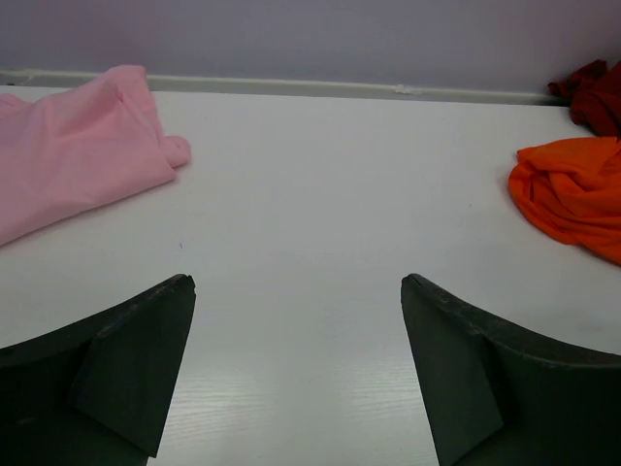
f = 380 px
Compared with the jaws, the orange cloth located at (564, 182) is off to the right.
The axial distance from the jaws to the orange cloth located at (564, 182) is 26 centimeters.
